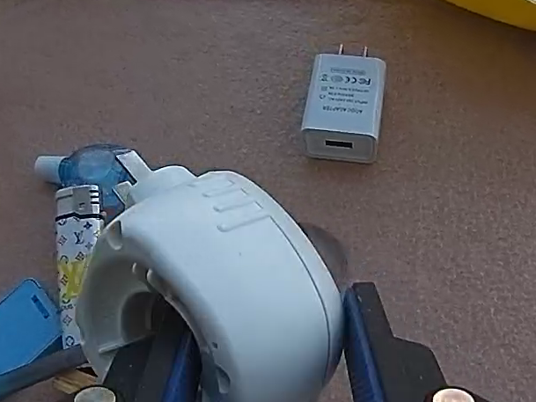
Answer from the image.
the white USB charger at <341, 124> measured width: 3.4cm.
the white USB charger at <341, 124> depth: 23.6cm.
